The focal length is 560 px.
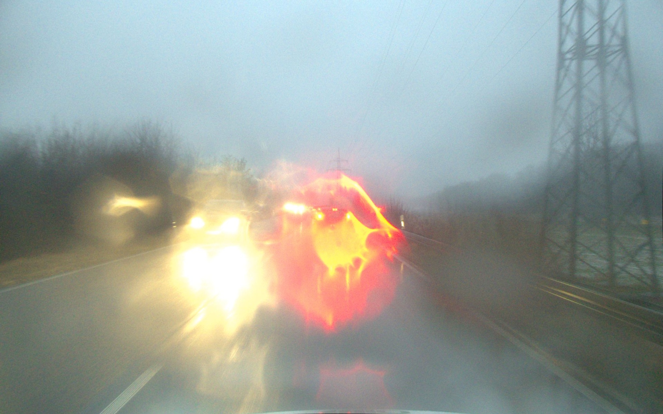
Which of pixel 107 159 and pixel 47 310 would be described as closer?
pixel 47 310

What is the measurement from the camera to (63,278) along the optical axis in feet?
37.3

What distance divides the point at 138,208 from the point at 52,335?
2540 centimetres

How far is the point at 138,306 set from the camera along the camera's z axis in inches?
336

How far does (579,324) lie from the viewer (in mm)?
6874

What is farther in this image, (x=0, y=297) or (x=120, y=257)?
(x=120, y=257)

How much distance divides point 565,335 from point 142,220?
2754 centimetres

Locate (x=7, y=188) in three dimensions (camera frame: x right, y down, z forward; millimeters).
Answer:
(-10598, -453, 17959)

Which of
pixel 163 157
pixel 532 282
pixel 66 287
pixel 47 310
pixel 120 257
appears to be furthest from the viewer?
pixel 163 157

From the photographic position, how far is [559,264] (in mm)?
8696

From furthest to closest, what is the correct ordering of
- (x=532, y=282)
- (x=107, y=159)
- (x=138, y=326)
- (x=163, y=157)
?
(x=163, y=157) → (x=107, y=159) → (x=532, y=282) → (x=138, y=326)

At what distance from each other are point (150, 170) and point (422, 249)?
23.5 m

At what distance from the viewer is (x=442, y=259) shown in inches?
633

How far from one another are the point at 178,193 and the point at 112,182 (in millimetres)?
7836

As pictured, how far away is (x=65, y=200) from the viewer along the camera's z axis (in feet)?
72.2

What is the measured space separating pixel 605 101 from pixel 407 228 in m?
11.6

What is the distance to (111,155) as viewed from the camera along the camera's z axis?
28.6m

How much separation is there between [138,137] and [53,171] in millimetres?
17016

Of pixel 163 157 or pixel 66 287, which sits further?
pixel 163 157

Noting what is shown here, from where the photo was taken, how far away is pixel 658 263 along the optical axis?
639cm

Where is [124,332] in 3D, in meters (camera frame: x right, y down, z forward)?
(-2.54, 1.47, 6.68)

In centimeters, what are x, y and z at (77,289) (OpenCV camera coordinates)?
(-455, 144, 980)

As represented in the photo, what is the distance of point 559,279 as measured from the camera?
822 cm
